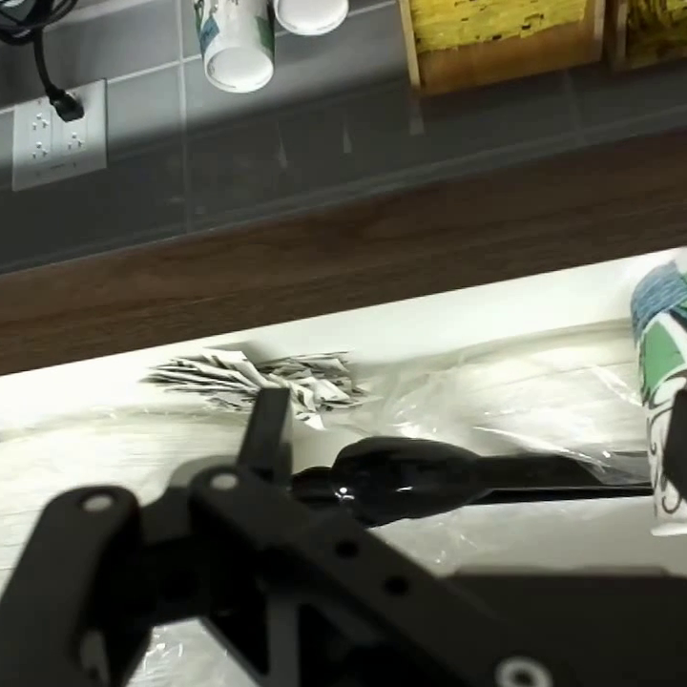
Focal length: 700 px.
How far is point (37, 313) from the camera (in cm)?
36.1
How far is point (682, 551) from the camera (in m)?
0.525
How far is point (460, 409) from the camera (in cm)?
36.6
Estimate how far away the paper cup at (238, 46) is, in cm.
58.5
